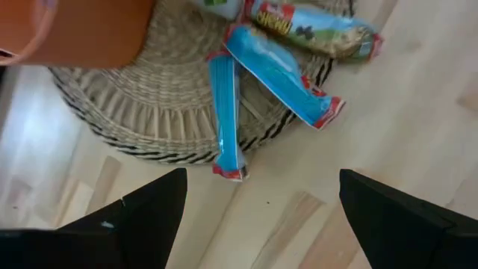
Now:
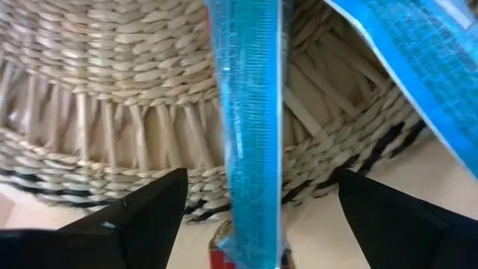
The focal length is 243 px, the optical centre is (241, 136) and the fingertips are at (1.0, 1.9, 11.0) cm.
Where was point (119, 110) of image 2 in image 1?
[173, 113]
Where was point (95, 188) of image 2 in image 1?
[162, 150]
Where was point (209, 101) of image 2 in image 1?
[211, 106]
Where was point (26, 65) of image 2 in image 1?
[133, 96]
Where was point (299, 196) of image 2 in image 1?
[252, 145]
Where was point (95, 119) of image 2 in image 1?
[162, 118]
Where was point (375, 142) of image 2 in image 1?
[281, 117]
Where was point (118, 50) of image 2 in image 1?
[172, 87]
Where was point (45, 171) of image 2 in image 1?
[139, 144]
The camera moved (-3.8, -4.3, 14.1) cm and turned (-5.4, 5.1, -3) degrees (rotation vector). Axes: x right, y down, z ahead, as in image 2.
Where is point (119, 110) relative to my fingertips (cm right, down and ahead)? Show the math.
Match in image 1: (173, 113)
Lens distortion: small
Corrected for the turn = (173, 113) rotated by (5.4, -5.1, 3) degrees = (150, 84)
Shift in x = 150 - 119 = 31 px
Pixels from centre = 150 - 241 = -91 px
Depth = (focal length * move right - pixels from centre * move ahead) / shift = (243 * (-3.8) - (-91) * 14.1) / 31 = (-923.4 - (-1283.1)) / 31 = 359.7 / 31 = 11.6 cm
Right of the camera = (x - centre x) * depth / focal length = (119 - 241) * 11.6 / 243 = -5.8 cm
Down from the camera = (y - centre y) * depth / focal length = (110 - 136) * 11.6 / 243 = -1.2 cm
From the fingertips = (right, down, depth) - fingertips = (-5.8, -1.2, 11.6) - (1.0, 1.9, 11.0) = (-6.8, -3.1, 0.6) cm
Would closing now pinch that exact spot? no
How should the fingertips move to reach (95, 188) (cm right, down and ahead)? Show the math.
Match in image 1: (162, 150)
Lens distortion: small
Corrected for the turn = (162, 150) rotated by (5.4, -5.1, 3) degrees = (137, 122)
Shift in y = 122 - 188 = -66 px
Pixels from centre = 122 - 136 = -14 px
Depth = (focal length * move down - pixels from centre * move ahead) / shift = (243 * (-4.3) - (-14) * 14.1) / (-66) = (-1044.9 - (-197.4)) / (-66) = -847.5 / (-66) = 12.8 cm
Right of the camera = (x - centre x) * depth / focal length = (95 - 241) * 12.8 / 243 = -7.7 cm
Down from the camera = (y - centre y) * depth / focal length = (188 - 136) * 12.8 / 243 = 2.7 cm
From the fingertips = (right, down, depth) - fingertips = (-7.7, 2.7, 12.8) - (1.0, 1.9, 11.0) = (-8.7, 0.8, 1.8) cm
Would closing now pinch that exact spot? no
